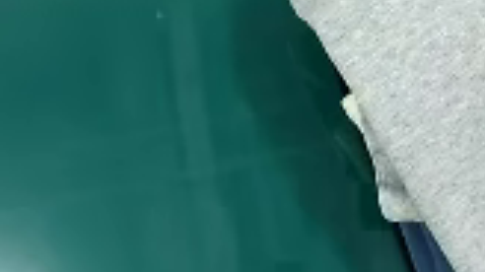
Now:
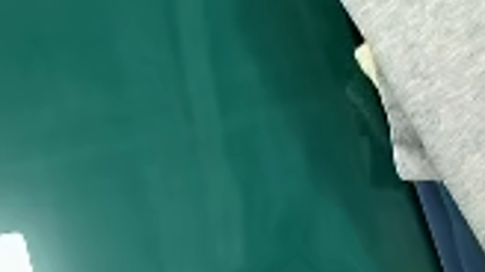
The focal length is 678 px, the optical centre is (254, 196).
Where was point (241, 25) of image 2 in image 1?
[234, 74]
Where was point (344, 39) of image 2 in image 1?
[331, 88]
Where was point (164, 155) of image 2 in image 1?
[161, 195]
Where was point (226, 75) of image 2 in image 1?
[220, 120]
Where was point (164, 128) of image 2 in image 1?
[161, 170]
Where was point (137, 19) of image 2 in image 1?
[137, 68]
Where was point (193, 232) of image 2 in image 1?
[189, 268]
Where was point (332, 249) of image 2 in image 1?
out of view
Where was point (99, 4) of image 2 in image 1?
[101, 54]
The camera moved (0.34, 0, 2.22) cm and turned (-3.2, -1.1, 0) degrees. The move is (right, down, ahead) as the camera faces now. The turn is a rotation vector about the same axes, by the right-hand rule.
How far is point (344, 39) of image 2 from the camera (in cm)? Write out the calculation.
Same point in image 1: (331, 88)
Lens distortion: small
With the camera's turn undone = (331, 88) rotated by (3.2, 1.1, 0) degrees = (345, 48)
Parallax in y = 48 - 39 = 9 px, too small to triangulate
Depth ≈ 40.5 cm
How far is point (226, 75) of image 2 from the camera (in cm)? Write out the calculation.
Same point in image 1: (220, 120)
Lens distortion: small
With the camera's turn undone = (220, 120) rotated by (3.2, 1.1, 0) degrees = (233, 81)
Parallax in x = 233 - 226 = 7 px, too small to triangulate
Depth ≈ 40.2 cm
